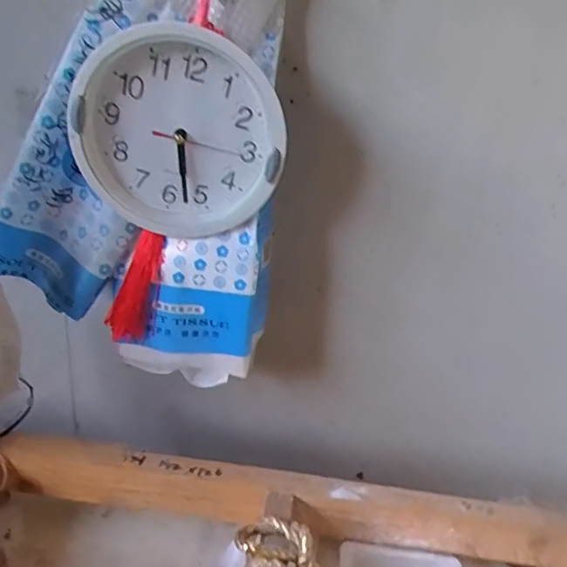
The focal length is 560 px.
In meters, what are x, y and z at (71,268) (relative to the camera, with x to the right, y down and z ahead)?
(-0.176, -0.013, 0.461)

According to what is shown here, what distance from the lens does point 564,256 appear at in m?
0.539

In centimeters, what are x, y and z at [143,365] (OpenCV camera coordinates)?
(-12.5, 7.3, 49.7)

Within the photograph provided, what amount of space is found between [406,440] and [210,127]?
1.294ft

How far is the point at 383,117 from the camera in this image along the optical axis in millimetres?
487

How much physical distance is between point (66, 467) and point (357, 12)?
1.485ft

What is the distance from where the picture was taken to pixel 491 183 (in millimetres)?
515

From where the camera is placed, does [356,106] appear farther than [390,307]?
No

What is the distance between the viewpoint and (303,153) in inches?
19.55

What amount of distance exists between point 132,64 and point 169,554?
1.309 ft

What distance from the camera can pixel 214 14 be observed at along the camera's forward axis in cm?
42.1

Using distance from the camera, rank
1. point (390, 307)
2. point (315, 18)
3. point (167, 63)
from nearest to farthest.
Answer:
point (167, 63) → point (315, 18) → point (390, 307)

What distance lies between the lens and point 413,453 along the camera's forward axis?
0.612m

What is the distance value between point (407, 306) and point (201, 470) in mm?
253

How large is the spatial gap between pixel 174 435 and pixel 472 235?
1.454ft

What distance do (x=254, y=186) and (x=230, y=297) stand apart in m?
0.096

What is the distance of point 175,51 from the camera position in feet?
1.294

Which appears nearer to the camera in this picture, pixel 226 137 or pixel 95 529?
pixel 226 137

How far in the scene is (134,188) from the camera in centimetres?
45.0

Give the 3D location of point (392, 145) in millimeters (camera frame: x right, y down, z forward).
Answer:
(98, -124, 499)

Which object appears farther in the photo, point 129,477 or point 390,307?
point 390,307

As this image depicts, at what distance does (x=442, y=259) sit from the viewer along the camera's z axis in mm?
544

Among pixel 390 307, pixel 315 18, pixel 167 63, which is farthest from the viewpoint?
pixel 390 307
